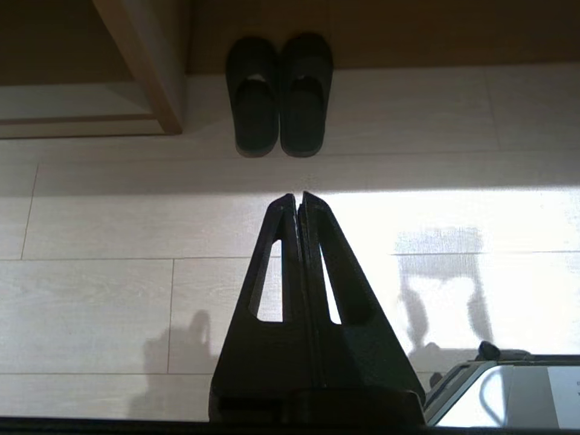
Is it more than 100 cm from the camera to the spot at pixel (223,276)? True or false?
false
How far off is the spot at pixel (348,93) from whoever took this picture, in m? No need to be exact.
0.79 m, roughly.
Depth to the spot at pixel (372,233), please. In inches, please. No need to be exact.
Around 28 in.
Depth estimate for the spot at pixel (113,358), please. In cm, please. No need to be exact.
About 64 cm.
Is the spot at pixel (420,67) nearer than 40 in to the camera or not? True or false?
true
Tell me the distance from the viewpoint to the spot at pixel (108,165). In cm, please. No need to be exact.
Depth: 74 cm.
